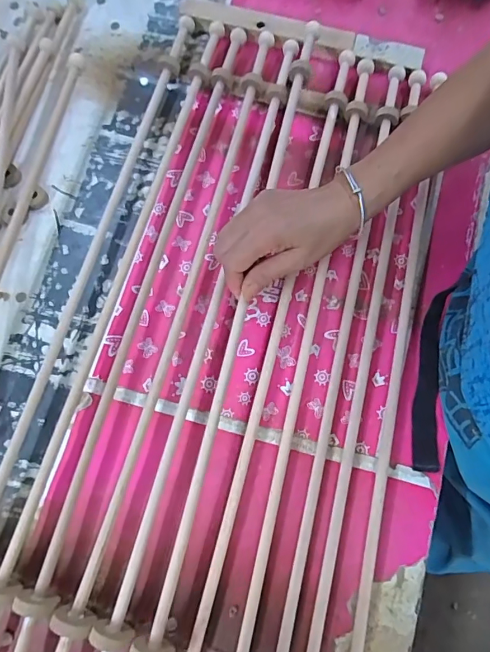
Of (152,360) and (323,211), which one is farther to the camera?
(152,360)

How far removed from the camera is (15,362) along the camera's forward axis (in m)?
0.453

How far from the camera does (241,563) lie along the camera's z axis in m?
0.384

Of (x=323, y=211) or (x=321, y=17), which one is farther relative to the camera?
(x=321, y=17)

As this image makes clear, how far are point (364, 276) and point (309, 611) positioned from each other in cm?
32.0

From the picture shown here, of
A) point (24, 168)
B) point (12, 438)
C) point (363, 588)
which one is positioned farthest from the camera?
point (24, 168)

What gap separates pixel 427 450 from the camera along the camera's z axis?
396mm

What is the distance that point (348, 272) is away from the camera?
451mm

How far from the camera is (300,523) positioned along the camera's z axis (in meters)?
0.392

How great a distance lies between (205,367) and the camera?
1.439ft

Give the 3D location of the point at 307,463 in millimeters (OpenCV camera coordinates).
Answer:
(60, 131, 402)

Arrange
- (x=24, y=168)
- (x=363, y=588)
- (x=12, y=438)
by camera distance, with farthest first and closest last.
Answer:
1. (x=24, y=168)
2. (x=12, y=438)
3. (x=363, y=588)

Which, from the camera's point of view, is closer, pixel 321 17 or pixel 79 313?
pixel 79 313

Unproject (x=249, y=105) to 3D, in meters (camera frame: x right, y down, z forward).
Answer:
(0.008, -0.250, 0.506)

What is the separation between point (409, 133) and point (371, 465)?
302mm

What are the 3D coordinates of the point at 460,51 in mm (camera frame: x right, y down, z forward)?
(263, -331, 526)

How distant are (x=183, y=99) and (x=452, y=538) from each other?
22.99 inches

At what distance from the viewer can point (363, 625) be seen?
0.359 metres

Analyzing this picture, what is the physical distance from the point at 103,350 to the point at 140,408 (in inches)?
2.83

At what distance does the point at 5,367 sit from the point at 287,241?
12.22 inches

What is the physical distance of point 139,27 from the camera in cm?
55.8

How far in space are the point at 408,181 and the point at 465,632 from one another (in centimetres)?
100.7

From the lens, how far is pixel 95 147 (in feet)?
1.693
